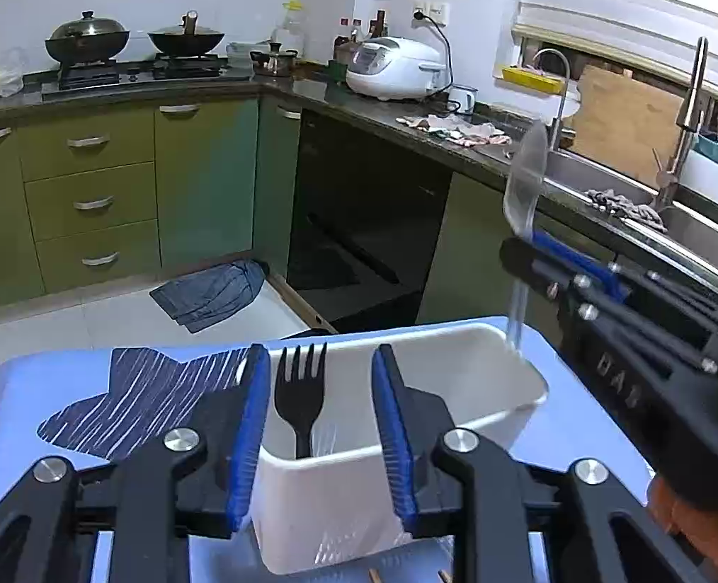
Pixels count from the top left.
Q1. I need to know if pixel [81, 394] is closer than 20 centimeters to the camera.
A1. No

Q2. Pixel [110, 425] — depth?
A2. ~30.8 centimeters

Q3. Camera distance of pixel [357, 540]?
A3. ~22.8 centimeters

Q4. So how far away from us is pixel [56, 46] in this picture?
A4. ~102.6 centimeters

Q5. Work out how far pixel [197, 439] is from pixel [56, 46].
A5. ~159.9 centimeters

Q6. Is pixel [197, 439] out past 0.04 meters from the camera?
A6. Yes

